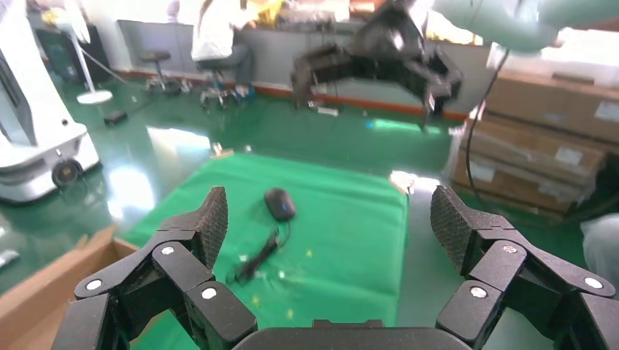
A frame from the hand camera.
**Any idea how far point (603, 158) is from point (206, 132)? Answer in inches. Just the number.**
100.6

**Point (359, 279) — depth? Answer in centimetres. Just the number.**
56.8

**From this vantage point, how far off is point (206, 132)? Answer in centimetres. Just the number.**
267.5

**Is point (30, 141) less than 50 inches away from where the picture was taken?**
No

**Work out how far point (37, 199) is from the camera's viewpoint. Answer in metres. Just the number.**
1.834

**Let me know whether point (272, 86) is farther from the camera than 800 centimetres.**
No

